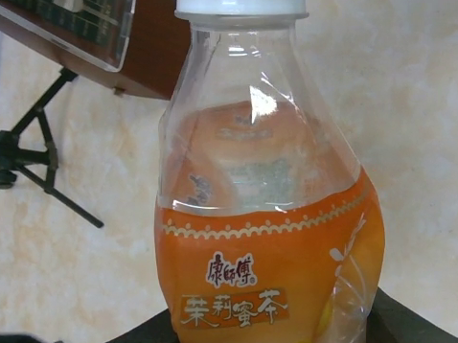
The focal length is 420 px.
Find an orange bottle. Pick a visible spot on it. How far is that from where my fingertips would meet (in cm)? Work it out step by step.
Where the fingertips would meet: pixel (287, 271), depth ~ 14.9 cm
Orange bottle: pixel (263, 275), depth ~ 8.2 cm
Forward = object depth - fingertip depth = 8.2 - 14.9 = -6.7 cm
Right of the fingertips ~ -0.5 cm
Down from the fingertips ~ -0.8 cm
Distance = sqrt(forward**2 + right**2 + down**2) = sqrt((-6.7)**2 + (-0.5)**2 + (-0.8)**2) = 6.8 cm
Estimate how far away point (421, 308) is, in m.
0.296
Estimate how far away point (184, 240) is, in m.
0.082
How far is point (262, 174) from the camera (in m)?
0.086
